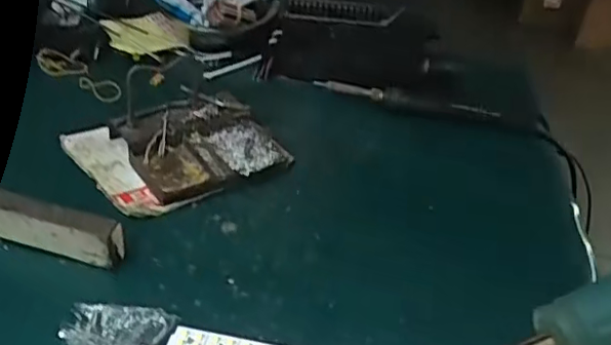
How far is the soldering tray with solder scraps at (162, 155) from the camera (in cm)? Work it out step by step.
Endpoints: (59, 136), (293, 160)
Actual size ~ 19.0 cm
Size in the image = sqrt((293 - 59)**2 + (160 - 136)**2) = 235 px
Focal length ~ 620 px
Depth = focal length * actual size / size in the image = 620 * 19.0 / 235 = 50.1 cm
